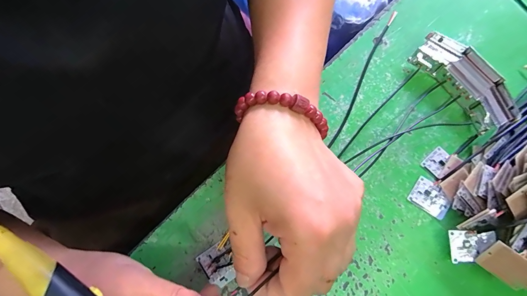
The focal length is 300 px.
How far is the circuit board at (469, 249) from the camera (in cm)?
23.0
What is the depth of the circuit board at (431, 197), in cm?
25.4
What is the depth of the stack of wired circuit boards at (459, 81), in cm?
26.8
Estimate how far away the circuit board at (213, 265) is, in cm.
25.2
